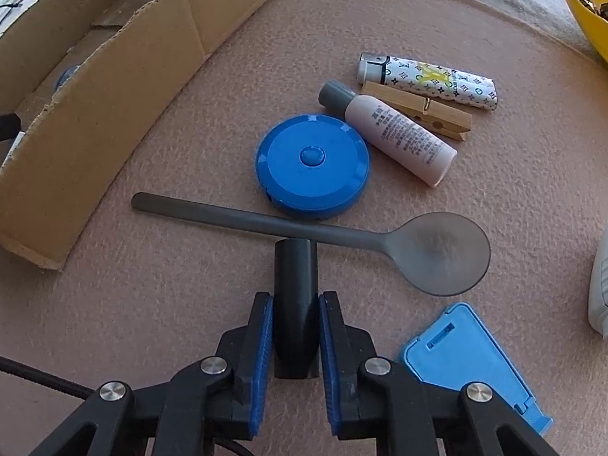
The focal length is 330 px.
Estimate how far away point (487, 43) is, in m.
0.18
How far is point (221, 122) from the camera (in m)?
0.17
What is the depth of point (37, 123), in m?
0.10
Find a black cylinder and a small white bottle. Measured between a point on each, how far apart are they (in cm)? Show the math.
Black cylinder: at (294, 299), depth ≈ 11.6 cm
Small white bottle: at (384, 127), depth ≈ 13.8 cm
Gap in the image plane ≈ 7.9 cm
Depth gap = 13.8 - 11.6 = 2.2 cm
Straight-line distance = sqrt(gap in the image plane^2 + depth gap^2) = sqrt(7.9^2 + 2.2^2) = 8.2 cm
